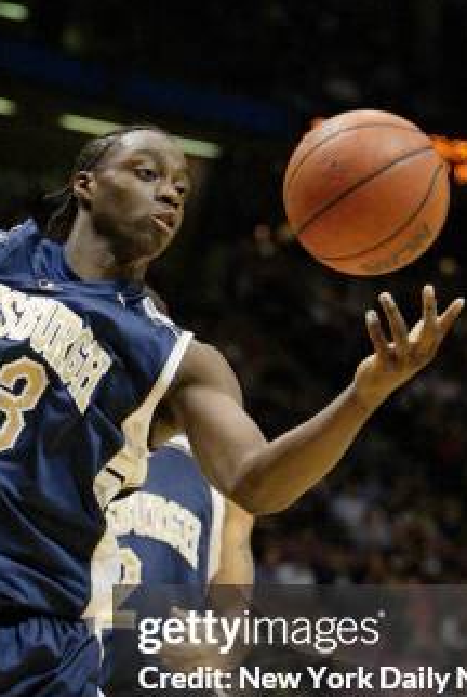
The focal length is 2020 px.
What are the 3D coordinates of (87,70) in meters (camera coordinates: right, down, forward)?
(-1.63, -3.10, 22.68)

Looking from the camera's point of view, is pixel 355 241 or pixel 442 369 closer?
pixel 355 241

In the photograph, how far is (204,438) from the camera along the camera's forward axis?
385 cm

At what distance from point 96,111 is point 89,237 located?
760 inches

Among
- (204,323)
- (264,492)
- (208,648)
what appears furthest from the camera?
(204,323)

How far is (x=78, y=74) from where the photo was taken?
22593mm

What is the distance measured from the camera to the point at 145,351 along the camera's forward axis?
390 centimetres

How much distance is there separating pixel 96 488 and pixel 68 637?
30 centimetres

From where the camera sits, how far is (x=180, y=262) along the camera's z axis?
78.9 feet

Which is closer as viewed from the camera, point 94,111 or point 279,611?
point 279,611

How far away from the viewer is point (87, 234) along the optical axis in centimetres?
413

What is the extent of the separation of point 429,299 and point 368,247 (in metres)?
0.71

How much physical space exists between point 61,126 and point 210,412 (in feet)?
68.2

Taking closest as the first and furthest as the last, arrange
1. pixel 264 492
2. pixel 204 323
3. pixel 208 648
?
pixel 264 492 → pixel 208 648 → pixel 204 323

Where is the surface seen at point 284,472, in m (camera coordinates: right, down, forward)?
(0.09, 0.22, 3.59)

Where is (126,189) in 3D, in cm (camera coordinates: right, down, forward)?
(-22, -32, 408)

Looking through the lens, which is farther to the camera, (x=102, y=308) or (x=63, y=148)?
(x=63, y=148)

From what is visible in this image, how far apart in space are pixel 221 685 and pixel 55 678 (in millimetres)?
1067

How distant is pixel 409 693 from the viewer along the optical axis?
5008 millimetres

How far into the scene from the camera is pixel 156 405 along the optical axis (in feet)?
13.0

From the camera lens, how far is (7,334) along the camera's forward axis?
3824 mm

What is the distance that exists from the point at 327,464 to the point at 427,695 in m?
1.72

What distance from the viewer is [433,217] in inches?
163
